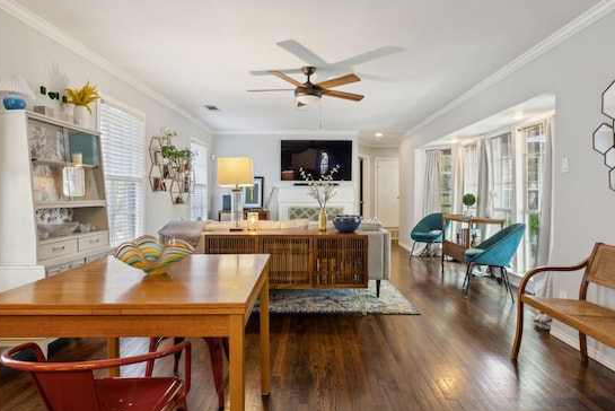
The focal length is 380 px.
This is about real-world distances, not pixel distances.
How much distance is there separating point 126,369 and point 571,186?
142 inches

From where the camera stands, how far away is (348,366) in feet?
8.72

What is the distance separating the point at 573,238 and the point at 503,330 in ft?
3.16

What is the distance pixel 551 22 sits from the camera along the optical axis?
2.93 metres

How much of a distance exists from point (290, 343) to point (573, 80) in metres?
3.06

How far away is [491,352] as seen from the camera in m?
2.90

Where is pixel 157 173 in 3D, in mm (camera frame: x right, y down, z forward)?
(-2014, -433, 5154)

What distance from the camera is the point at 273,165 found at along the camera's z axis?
8084 millimetres

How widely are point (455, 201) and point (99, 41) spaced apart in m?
5.67

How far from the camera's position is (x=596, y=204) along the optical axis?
2.82 metres

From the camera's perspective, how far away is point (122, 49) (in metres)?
3.55

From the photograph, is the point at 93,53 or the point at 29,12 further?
the point at 93,53

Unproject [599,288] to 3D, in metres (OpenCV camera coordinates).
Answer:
(2.10, 0.59, 2.77)

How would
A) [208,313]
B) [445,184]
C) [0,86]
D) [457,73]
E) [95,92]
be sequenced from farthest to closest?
[445,184]
[457,73]
[95,92]
[0,86]
[208,313]

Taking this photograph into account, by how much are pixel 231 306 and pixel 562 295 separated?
3052 millimetres

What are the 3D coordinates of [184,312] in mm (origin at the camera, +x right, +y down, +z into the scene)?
(-422, 366, 1331)

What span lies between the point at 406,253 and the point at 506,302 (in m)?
3.31

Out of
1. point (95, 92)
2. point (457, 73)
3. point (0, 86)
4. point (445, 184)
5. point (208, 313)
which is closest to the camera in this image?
point (208, 313)

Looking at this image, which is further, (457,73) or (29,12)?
(457,73)

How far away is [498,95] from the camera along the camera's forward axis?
4.25 meters

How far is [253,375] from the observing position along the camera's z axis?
99.7 inches

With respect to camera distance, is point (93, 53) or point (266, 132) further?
point (266, 132)

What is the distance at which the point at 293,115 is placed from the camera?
6.59 m
